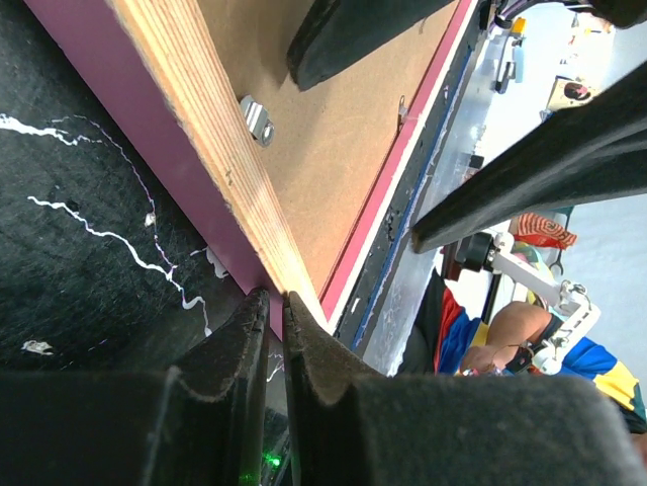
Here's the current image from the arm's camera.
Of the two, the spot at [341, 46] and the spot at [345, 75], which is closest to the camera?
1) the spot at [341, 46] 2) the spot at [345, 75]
1
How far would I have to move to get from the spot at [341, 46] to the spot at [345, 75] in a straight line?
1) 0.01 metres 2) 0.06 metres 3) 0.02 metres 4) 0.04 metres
2
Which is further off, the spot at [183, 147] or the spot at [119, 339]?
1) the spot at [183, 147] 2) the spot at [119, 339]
2
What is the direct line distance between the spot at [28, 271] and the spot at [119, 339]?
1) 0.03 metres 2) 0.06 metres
1
